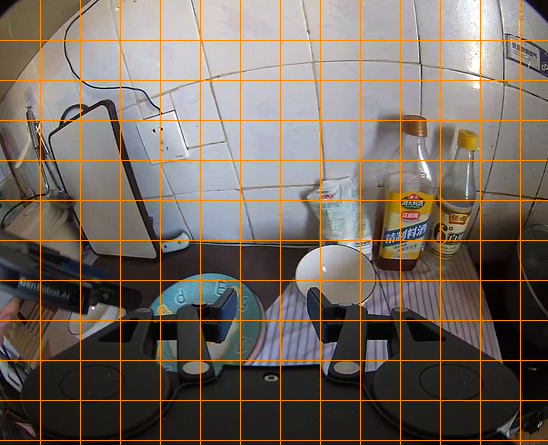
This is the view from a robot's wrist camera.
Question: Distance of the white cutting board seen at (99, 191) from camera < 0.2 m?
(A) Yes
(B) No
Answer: (B) No

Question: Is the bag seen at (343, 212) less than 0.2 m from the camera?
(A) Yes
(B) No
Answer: (B) No

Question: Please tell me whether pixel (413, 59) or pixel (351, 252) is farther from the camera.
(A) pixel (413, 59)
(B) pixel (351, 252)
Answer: (B) pixel (351, 252)

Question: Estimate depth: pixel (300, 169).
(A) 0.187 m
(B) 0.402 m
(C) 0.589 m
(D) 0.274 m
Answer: (B) 0.402 m

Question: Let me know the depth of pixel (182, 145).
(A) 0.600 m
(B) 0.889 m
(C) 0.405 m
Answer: (C) 0.405 m

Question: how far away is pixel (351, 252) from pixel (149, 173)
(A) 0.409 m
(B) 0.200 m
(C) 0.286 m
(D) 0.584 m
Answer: (A) 0.409 m

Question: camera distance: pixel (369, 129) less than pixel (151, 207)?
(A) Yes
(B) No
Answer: (A) Yes

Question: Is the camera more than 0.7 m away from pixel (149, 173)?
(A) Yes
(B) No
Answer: (B) No

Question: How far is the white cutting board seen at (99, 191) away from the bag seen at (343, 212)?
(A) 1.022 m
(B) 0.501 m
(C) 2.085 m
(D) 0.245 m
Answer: (B) 0.501 m

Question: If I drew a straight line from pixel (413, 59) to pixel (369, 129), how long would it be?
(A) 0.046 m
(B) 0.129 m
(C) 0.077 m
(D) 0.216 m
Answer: (B) 0.129 m

